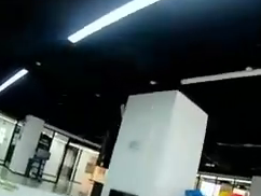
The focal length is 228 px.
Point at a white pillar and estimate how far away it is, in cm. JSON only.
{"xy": [155, 157], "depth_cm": 312.0}
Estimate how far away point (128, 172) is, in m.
3.362
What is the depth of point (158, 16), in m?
2.286
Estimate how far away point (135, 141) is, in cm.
351.7
